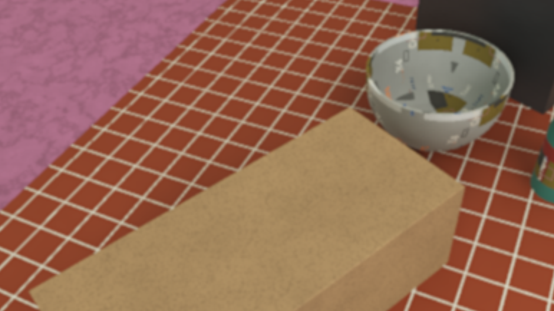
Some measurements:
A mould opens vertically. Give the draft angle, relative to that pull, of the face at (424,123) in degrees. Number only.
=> 4
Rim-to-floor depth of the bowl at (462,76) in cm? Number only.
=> 6.3
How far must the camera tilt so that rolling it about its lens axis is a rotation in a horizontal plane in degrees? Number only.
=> 47
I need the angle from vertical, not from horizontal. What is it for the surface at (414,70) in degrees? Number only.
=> 25
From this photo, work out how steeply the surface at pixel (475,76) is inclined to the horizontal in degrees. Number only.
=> 69
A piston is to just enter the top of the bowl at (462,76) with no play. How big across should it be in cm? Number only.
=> 11.8
